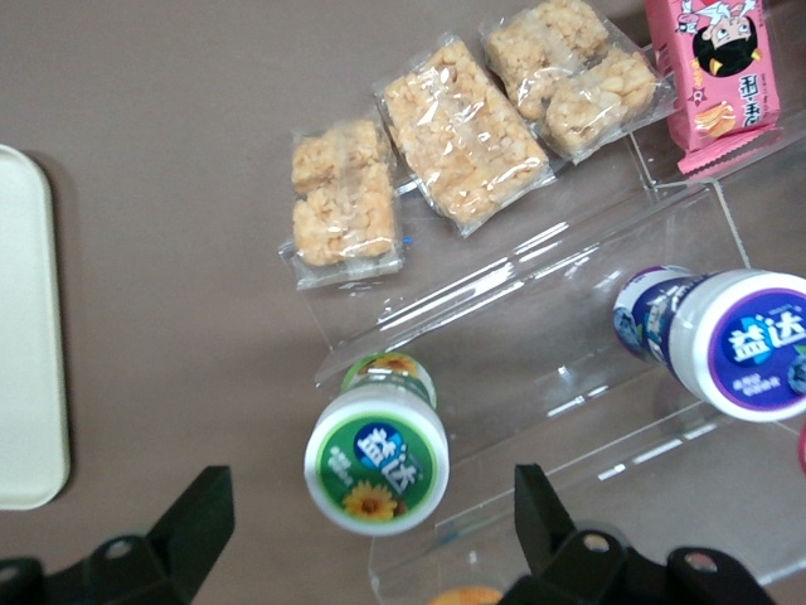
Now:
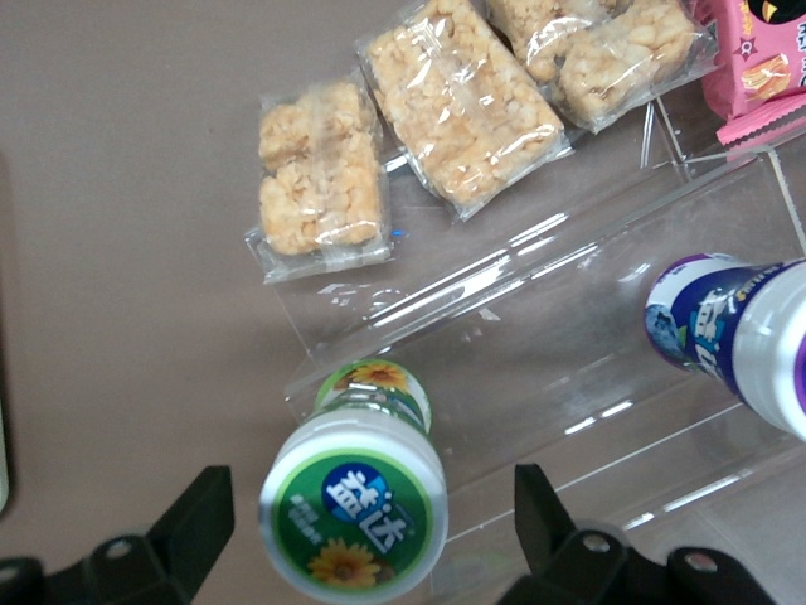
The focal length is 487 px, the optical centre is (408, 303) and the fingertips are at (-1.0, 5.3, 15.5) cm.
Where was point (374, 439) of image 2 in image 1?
[393, 405]
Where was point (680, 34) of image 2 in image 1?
[644, 84]
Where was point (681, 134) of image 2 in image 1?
[654, 162]
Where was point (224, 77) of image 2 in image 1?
[261, 114]
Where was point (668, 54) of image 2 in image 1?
[634, 100]
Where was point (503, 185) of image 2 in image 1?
[497, 208]
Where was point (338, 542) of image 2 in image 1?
[365, 484]
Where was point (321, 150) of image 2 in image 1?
[345, 177]
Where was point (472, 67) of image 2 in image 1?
[472, 108]
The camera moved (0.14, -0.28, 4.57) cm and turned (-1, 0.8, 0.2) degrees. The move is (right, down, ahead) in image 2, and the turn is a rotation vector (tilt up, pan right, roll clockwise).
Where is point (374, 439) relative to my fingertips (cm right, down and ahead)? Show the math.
Same point in image 1: (393, 405)
Lens distortion: small
Without the rotation = (393, 405) rotated by (1, -0.8, -0.2) degrees = (387, 396)
Shift in y = 396 − 439 = -43 px
Pixels from centre = 396 − 303 = 93 px
Depth = (focal length × move down − pixels from centre × move ahead) / shift = (487 × (-0.28) − 93 × 4.57) / (-43) = (-136.36 − 425.01) / (-43) = -561.37 / (-43) = 13.1 cm
Right of the camera = (x − centre x) × depth / focal length = (374 − 408) × 13.1 / 487 = -0.9 cm
Down from the camera = (y − centre y) × depth / focal length = (439 − 303) × 13.1 / 487 = 3.7 cm
From the fingertips = (right, down, depth) − fingertips = (-0.9, 3.7, 13.1) − (-1.0, 5.3, 15.5) = (0.1, -1.6, -2.4) cm
Between the fingers? no
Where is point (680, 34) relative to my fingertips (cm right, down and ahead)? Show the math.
Same point in image 1: (644, 84)
Lens distortion: small
Without the rotation = (644, 84) rotated by (1, -0.8, -0.2) degrees = (637, 74)
Shift in x = 637 − 680 = -43 px
Pixels from centre = 637 − 408 = 229 px
Depth = (focal length × move right − pixels from centre × move ahead) / shift = (487 × 0.14 − 229 × 4.57) / (-43) = (68.18 − 1046.53) / (-43) = -978.35 / (-43) = 22.8 cm
Right of the camera ≈ 12.9 cm
Down from the camera ≈ -12.8 cm
From the fingertips = (right, down, depth) − fingertips = (12.9, -12.8, 22.8) − (-1.0, 5.3, 15.5) = (13.9, -18.1, 7.3) cm
Between the fingers? no
